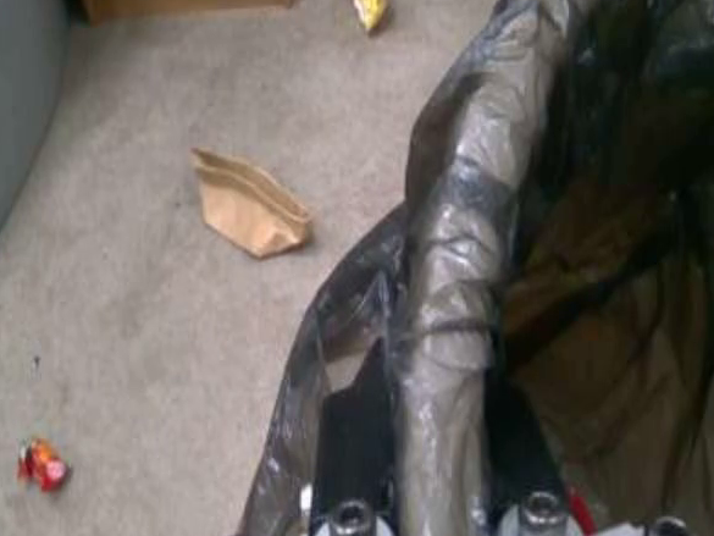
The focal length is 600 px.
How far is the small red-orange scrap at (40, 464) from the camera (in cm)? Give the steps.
Real size ≈ 5.8 cm
Opposite edges: (19, 454), (66, 477)
Size in pixels = √((66 − 19)² + (477 − 454)²) = 52 px
Distance from the camera = focal length × real size ÷ size in pixels = 600 × 5.8 ÷ 52 = 66.9 cm
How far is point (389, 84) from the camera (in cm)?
99.3
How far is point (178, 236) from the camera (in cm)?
82.2
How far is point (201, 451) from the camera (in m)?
0.656
